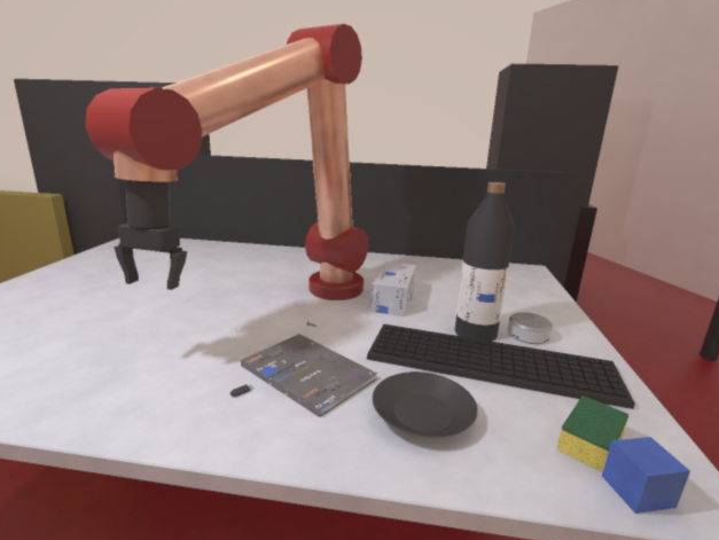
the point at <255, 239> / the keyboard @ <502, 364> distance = 38.0 inches
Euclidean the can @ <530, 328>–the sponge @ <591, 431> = 12.1 inches
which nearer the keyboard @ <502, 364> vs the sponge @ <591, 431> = The sponge
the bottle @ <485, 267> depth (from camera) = 31.6 inches
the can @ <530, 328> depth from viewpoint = 33.3 inches
